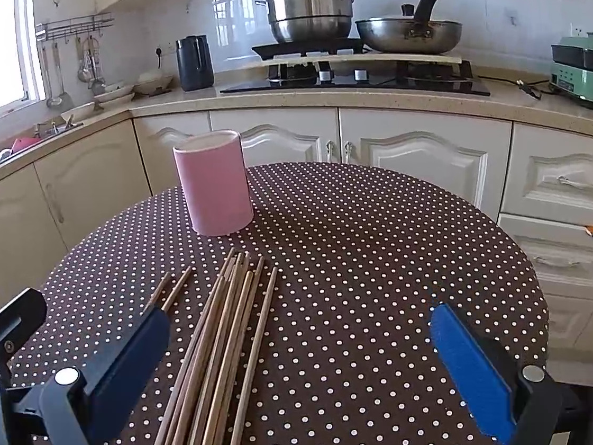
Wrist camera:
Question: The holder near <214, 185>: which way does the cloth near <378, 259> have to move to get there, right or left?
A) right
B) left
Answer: B)

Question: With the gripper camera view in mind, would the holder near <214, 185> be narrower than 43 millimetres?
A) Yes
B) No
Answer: B)

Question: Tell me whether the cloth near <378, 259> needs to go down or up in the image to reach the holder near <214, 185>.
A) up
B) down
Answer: A)

